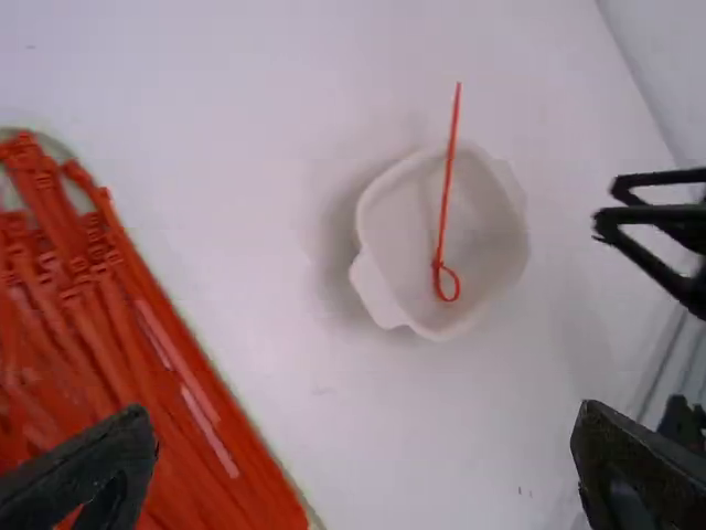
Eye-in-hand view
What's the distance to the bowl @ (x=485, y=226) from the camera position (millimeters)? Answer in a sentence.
The depth is 449 millimeters.
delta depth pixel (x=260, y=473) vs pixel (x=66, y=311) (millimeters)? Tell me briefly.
44 millimeters behind.
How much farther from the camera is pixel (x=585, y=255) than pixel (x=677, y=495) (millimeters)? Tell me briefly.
by 491 millimeters
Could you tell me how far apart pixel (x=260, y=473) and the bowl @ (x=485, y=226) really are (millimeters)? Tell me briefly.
Approximately 314 millimeters.
